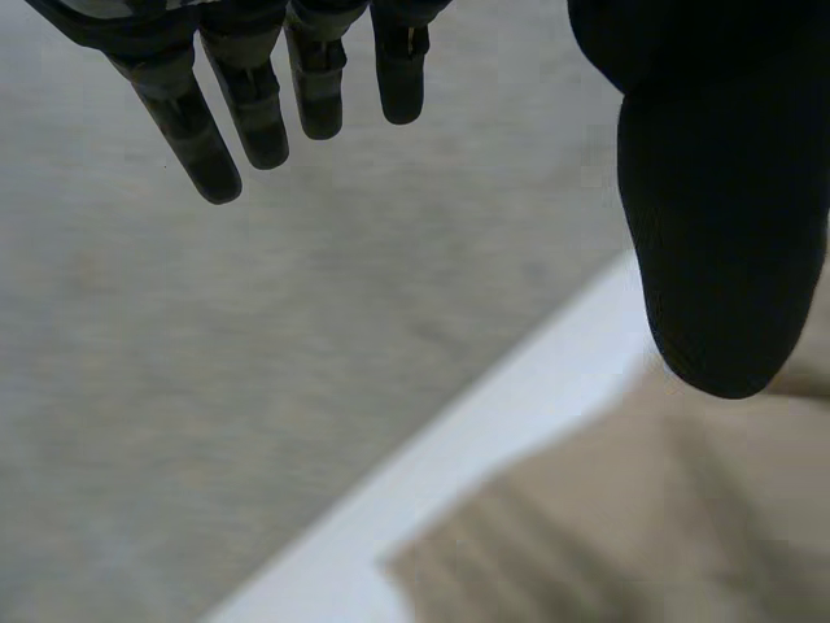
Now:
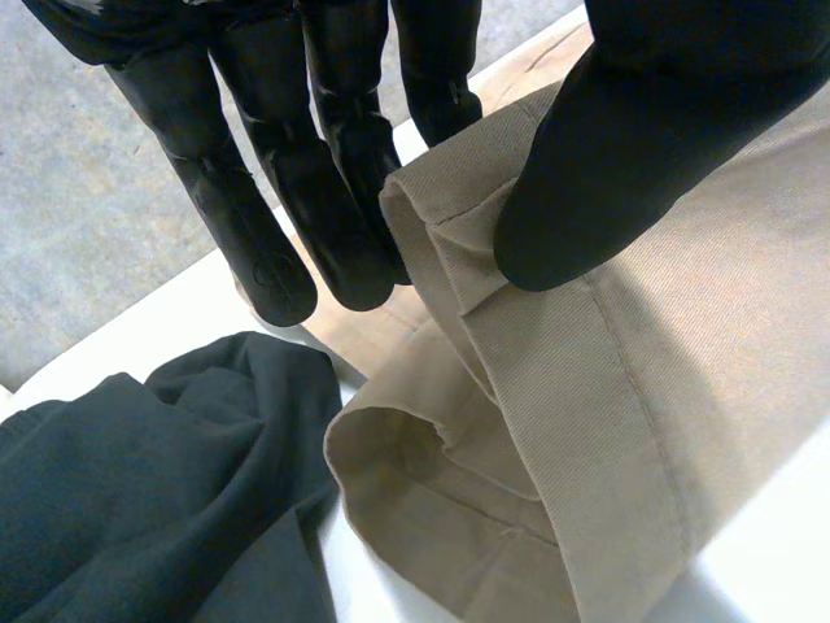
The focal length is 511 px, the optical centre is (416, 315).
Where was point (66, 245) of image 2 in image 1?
[160, 549]
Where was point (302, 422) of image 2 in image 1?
out of view
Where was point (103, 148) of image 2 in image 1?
[202, 445]
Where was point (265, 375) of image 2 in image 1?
out of view
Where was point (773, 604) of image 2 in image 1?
out of view
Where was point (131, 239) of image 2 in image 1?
[224, 533]
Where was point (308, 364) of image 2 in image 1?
out of view
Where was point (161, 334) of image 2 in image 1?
out of view
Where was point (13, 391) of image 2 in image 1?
out of view
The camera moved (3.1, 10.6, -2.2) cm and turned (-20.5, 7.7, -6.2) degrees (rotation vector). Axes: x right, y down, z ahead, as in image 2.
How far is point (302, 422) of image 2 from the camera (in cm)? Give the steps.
In image 1: out of view, so can't triangulate
Depth: about 23.1 cm
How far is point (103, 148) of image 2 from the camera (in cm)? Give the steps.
In image 1: (202, 445)
Lens distortion: small
Corrected for the turn = (202, 445) rotated by (20.5, -7.7, 6.2) degrees = (117, 233)
Disparity in y = 233 - 148 = 85 px
Pixels from centre = 233 - 315 = -82 px
Depth = (focal length * move down - pixels from centre * move ahead) / disparity = (511 * 10.6 - (-82) * (-2.2)) / 85 = (5416.6 - 180.4) / 85 = 5236.2 / 85 = 61.6 cm
